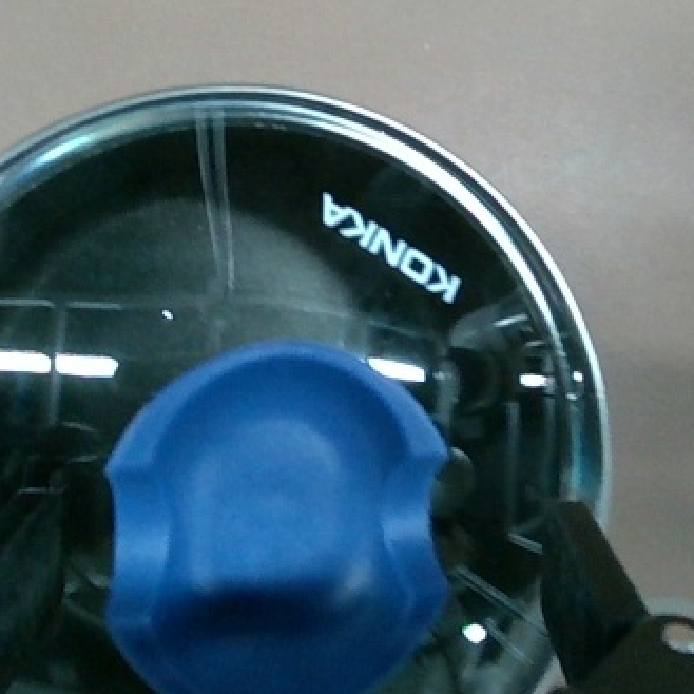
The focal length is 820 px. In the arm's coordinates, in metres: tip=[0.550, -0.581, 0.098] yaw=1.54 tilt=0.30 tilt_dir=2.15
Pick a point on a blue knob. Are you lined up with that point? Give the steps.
Blue knob: pixel (279, 532)
Spot straight below the gripper: (303, 546)
Offset right in the picture ~ -0.009 m
Offset up in the picture ~ 0.012 m
Picture right, in the arm's axes = (cos(yaw), sin(yaw)) = (cos(1.54), sin(1.54)) = (0.031, 1.000)
Picture up, in the arm's axes = (-sin(yaw), cos(yaw)) = (-1.000, 0.031)
Move = offset right * picture right + offset up * picture up = -0.009 * (0.031, 1.000) + 0.012 * (-1.000, 0.031) = (-0.012, -0.009) m
Goal = tip + move = (0.550, -0.581) + (-0.012, -0.009) = (0.538, -0.590) m
Length of the move = sqrt((-0.012)**2 + (-0.009)**2) = 0.015 m
Lined up (within 0.02 m)? 0.015 < 0.02, so yes
